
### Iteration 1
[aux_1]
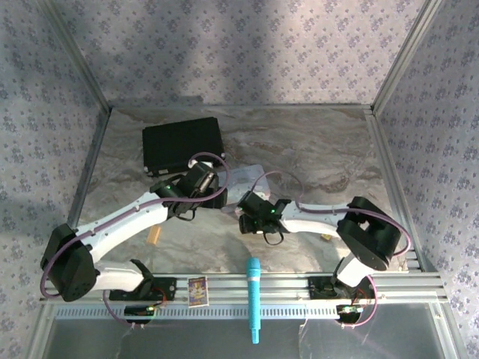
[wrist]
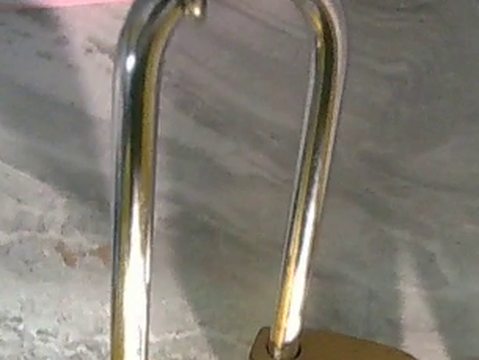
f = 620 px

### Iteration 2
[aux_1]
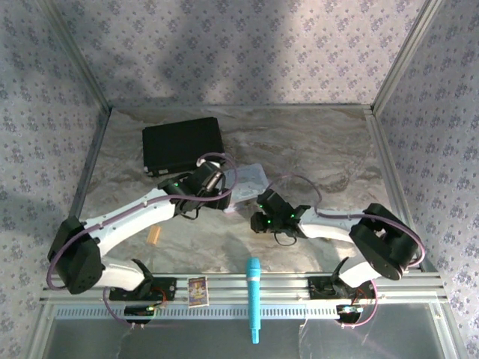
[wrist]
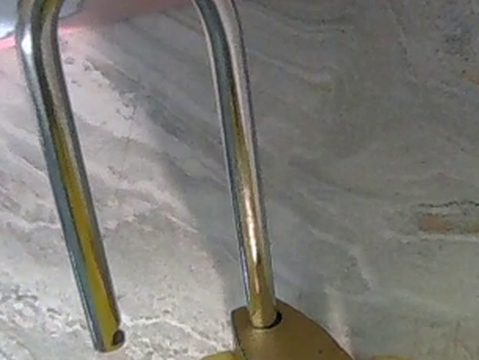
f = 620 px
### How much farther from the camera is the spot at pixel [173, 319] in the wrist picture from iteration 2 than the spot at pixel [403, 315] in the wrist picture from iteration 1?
0.9in

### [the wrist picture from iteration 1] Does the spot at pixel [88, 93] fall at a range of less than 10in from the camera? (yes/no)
Yes

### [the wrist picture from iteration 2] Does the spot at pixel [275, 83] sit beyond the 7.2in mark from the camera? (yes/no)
No

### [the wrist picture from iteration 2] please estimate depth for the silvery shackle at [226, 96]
3.2in

